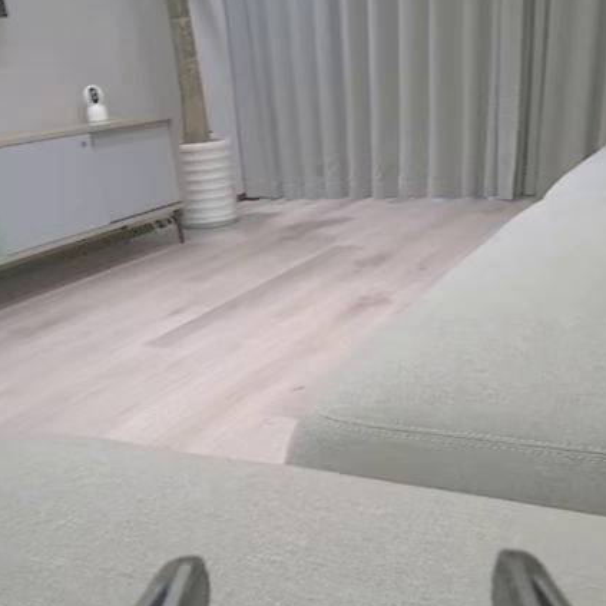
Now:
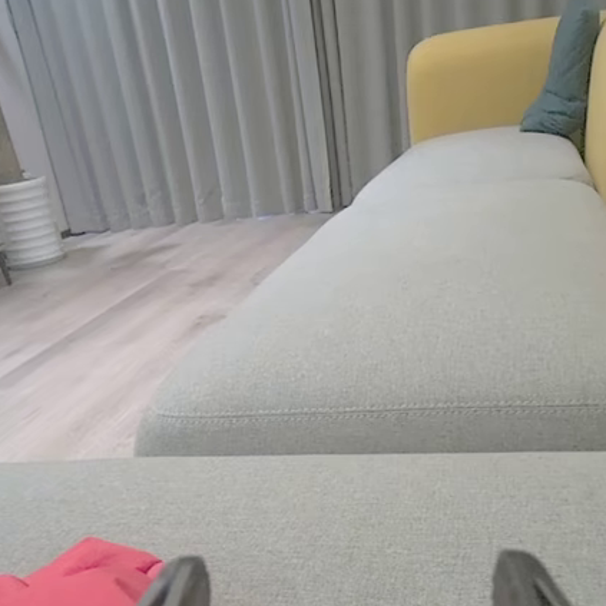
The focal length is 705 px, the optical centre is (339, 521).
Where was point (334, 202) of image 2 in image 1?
[516, 191]
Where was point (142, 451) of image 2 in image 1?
[298, 455]
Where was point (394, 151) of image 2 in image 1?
[591, 142]
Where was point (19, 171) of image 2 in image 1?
[207, 131]
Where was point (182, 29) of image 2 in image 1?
out of view
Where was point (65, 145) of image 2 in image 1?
[253, 108]
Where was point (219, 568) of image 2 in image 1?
out of view
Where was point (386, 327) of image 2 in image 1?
[593, 350]
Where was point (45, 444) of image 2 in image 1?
[193, 410]
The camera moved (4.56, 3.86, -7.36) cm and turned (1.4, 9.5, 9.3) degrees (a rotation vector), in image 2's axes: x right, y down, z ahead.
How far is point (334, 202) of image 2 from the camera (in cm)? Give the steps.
Same point in image 1: (516, 191)
Lens distortion: small
With the camera's turn undone = (516, 191) rotated by (-1.4, -9.5, -9.3) degrees = (343, 204)
Shift in x = 343 - 334 = 9 px, too small to triangulate
Estimated depth ~ 364.2 cm
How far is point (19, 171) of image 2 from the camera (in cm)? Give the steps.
Same point in image 1: (207, 131)
Lens distortion: small
With the camera's turn undone = (207, 131) rotated by (-1.4, -9.5, -9.3) degrees = (20, 170)
Shift in x = 20 - 19 = 1 px, too small to triangulate
Estimated depth ~ 331.1 cm
